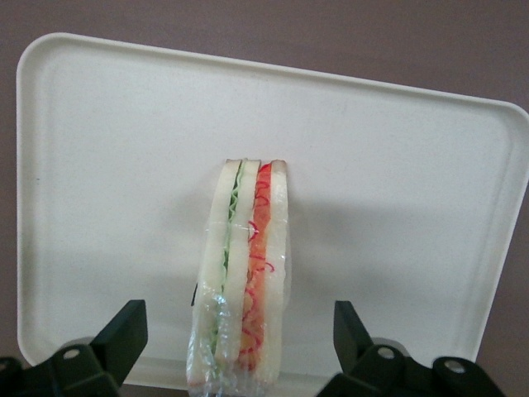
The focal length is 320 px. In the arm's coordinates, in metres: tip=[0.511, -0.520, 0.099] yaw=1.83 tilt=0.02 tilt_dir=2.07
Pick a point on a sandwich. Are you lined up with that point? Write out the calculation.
Sandwich: pixel (257, 240)
Spot straight below the gripper: (244, 292)
Error right in the image: about 0.007 m
Error up in the image: about 0.023 m
Image right, in the arm's axes = (cos(yaw), sin(yaw)) = (cos(1.83), sin(1.83)) = (-0.256, 0.967)
Image up, in the arm's axes = (-sin(yaw), cos(yaw)) = (-0.967, -0.256)
Move = error right * image right + error up * image up = 0.007 * (-0.256, 0.967) + 0.023 * (-0.967, -0.256) = (-0.024, 0.001) m
New position = tip + move = (0.511, -0.520) + (-0.024, 0.001) = (0.487, -0.519) m
Length of the move = sqrt((-0.024)^2 + 0.001^2) = 0.024 m
Lined up (within 0.02 m)? 0.024 >= 0.02, so no
